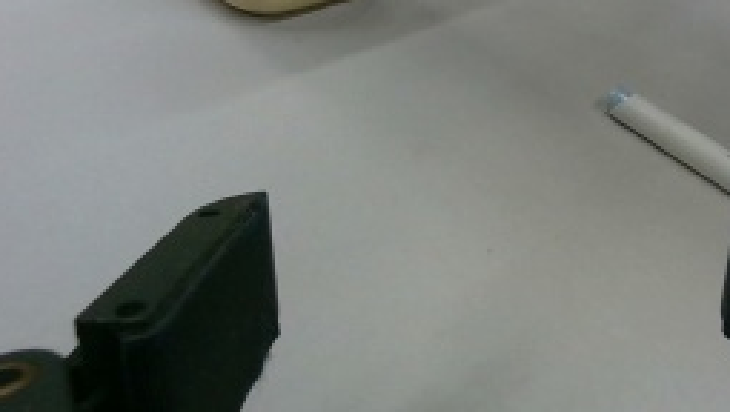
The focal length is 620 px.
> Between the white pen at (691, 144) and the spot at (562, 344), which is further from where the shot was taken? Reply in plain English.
It's the white pen at (691, 144).
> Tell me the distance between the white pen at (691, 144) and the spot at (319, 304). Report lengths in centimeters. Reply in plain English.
15.2 centimetres
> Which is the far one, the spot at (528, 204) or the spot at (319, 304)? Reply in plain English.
The spot at (528, 204).
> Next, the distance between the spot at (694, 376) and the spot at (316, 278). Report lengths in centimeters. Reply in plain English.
Looks like 10.7 centimetres.
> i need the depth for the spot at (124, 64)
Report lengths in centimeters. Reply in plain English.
That's 23.3 centimetres.
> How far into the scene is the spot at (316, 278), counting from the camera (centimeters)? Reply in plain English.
17.3 centimetres from the camera.
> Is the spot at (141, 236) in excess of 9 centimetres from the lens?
yes
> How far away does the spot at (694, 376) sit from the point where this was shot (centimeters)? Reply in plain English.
Close to 16.1 centimetres.
